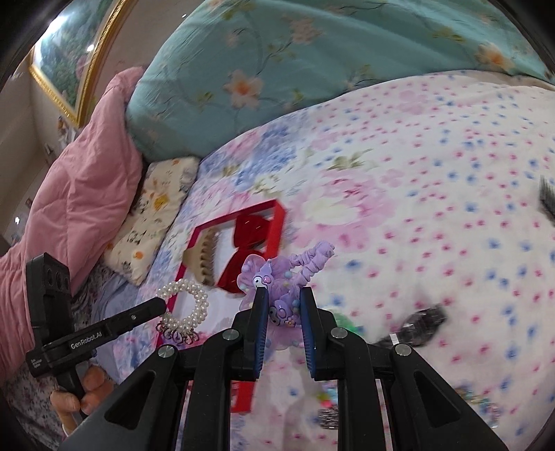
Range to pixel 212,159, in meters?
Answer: Depth: 0.573 m.
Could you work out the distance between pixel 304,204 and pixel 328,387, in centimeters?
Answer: I'd say 24.2 cm.
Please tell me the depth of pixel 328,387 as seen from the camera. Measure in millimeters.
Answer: Approximately 167 mm.
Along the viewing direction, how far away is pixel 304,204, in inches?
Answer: The depth is 12.3 in.
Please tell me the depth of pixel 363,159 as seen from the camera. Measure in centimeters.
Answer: Somewhere near 29.8 cm.
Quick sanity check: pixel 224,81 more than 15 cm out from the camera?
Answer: yes
